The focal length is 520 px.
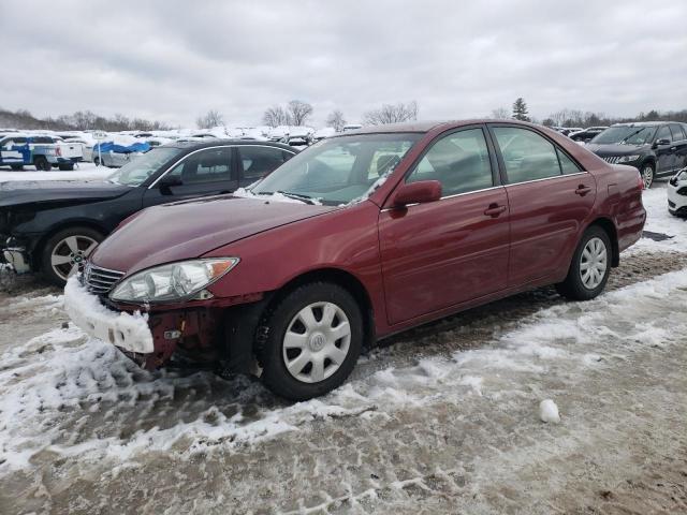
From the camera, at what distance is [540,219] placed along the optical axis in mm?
4020

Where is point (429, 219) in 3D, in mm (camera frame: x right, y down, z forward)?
(559, -246, 3354)

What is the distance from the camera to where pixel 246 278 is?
8.75 ft

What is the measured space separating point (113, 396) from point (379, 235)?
1.87m

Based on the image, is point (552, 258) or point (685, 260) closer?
point (552, 258)

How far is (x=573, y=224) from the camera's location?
4293 mm

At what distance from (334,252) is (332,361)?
0.64 meters

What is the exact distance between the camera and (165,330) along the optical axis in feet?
8.54

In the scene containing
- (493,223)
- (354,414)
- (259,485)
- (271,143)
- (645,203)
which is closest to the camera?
(259,485)

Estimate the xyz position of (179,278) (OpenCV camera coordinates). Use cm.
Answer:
(-83, 11, 264)

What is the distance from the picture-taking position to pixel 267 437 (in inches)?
105

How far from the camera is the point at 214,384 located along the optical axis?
10.7ft

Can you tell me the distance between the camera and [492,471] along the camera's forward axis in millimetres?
2363

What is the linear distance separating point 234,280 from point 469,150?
2090 millimetres

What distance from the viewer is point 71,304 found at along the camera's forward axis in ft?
9.93

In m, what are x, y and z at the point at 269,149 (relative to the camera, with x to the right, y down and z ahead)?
(-0.95, -1.39, 6.71)

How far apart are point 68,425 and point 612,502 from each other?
2702 mm

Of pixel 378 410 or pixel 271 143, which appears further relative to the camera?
pixel 271 143

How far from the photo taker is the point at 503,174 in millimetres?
3900

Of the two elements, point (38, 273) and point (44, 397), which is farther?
point (38, 273)

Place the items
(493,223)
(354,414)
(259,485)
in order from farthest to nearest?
(493,223) → (354,414) → (259,485)

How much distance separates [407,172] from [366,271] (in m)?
0.77

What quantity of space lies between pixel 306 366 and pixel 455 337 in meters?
1.42
